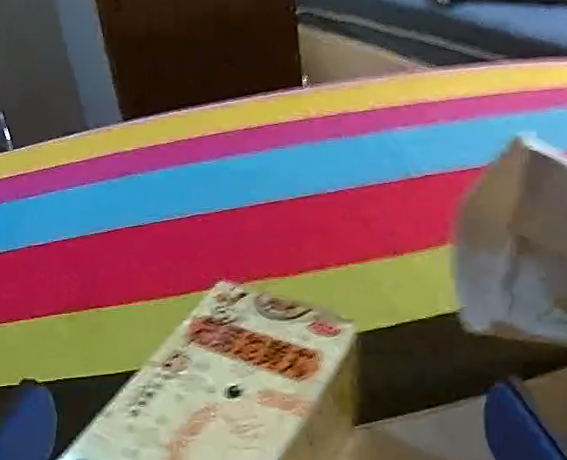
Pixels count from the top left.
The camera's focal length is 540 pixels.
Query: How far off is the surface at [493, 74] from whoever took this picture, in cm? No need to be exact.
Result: 45 centimeters
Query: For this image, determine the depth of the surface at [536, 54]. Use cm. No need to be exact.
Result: 105 centimeters
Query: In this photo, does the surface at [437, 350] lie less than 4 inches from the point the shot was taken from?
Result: no
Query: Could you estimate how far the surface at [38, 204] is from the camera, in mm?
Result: 339 millimeters
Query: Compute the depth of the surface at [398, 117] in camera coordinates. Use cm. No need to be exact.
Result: 38 centimeters
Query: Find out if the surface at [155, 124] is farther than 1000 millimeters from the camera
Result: no
